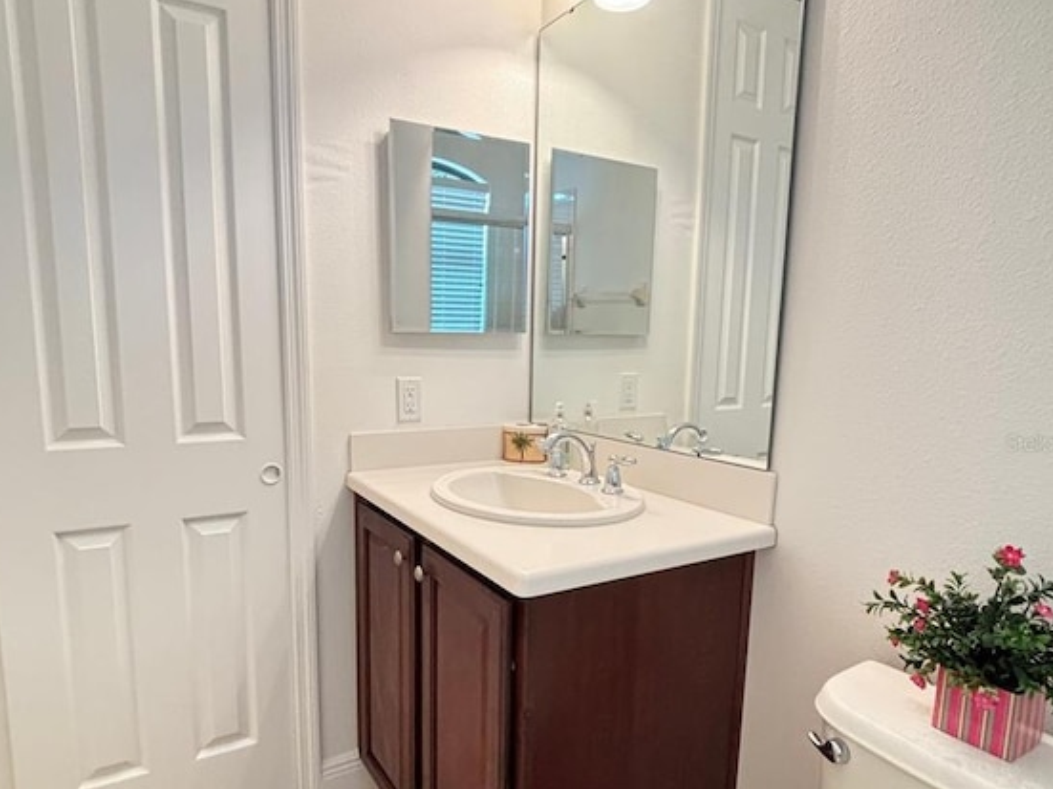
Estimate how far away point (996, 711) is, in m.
0.788
